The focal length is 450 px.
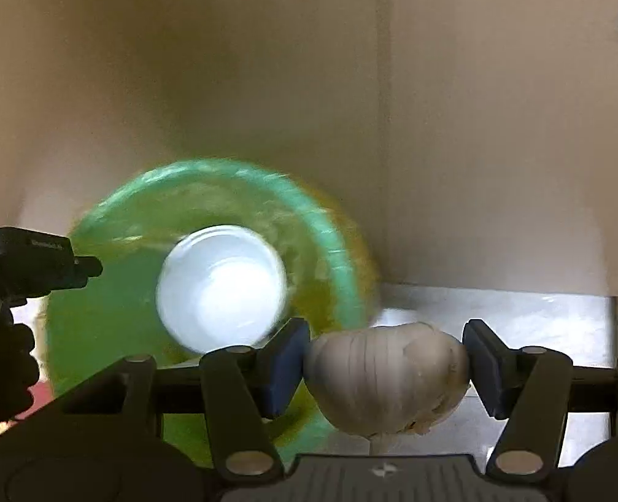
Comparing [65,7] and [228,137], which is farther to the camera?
[228,137]

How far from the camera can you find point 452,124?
0.318m

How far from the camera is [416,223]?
1.682 ft

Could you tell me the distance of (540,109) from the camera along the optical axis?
277mm

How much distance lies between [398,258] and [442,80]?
0.381 meters

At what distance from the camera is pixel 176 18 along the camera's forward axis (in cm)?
25.3

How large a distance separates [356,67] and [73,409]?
26.0 cm

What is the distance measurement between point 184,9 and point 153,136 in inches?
7.27

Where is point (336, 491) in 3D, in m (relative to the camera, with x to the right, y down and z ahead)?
(0.002, 0.031, 0.054)

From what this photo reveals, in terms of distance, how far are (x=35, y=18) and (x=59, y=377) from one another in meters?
0.312

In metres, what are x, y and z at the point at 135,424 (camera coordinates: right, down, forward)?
(-0.029, 0.028, 0.068)

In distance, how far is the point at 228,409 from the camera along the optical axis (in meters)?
0.079

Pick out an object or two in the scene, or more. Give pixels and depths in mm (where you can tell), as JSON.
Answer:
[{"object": "garlic bulb", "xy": [384, 387], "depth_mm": 112}, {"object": "bowl", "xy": [221, 289]}, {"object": "bin", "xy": [95, 332], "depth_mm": 438}]

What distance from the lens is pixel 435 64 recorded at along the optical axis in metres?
0.259

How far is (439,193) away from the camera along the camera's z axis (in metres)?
0.429

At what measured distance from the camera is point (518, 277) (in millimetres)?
639

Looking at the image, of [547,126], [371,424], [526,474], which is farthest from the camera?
[547,126]

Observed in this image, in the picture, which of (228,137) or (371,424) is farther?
(228,137)
